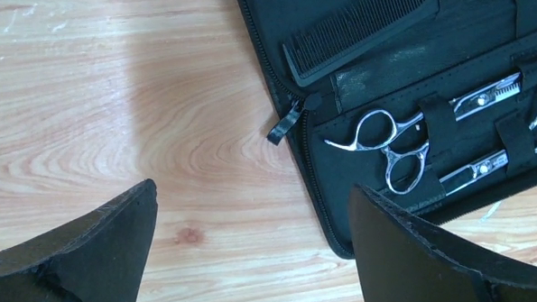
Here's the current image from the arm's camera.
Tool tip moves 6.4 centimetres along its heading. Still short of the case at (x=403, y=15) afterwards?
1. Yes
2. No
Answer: 1
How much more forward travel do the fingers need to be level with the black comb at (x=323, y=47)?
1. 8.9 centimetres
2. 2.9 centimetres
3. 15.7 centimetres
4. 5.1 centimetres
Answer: 1
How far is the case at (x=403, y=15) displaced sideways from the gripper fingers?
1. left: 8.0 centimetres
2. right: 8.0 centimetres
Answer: 2
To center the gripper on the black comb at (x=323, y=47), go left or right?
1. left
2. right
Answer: 2
